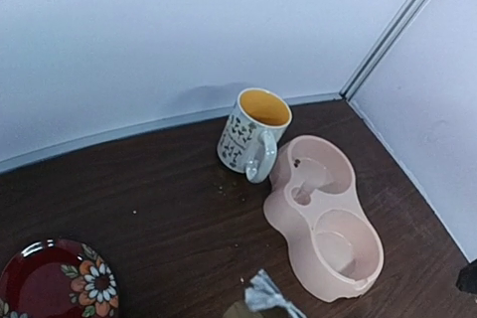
Which is nearer to the camera, would you say: the red flowered saucer or the mug?
A: the red flowered saucer B: the mug
-> A
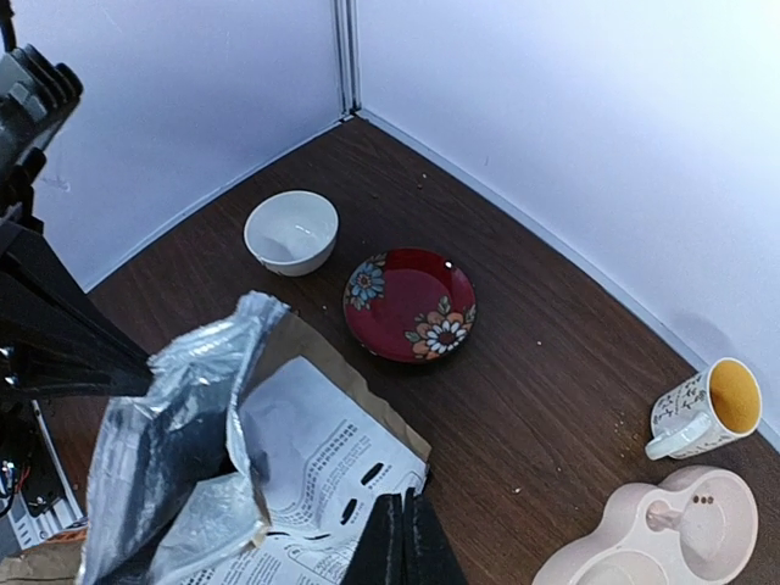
Which is nearer to the camera, would you say: the red flowered saucer or the mug?
A: the mug B: the red flowered saucer
-> A
